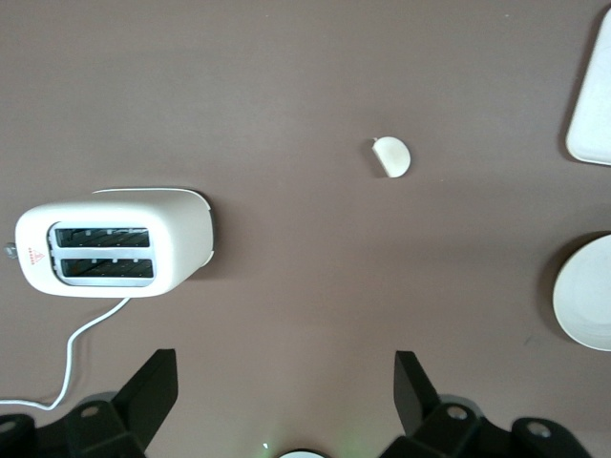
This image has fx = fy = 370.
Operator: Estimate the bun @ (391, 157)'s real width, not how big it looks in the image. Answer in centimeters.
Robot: 4.7 centimeters
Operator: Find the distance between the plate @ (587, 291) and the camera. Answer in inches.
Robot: 23.6 inches
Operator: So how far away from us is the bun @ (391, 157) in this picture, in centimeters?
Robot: 54.5 centimeters
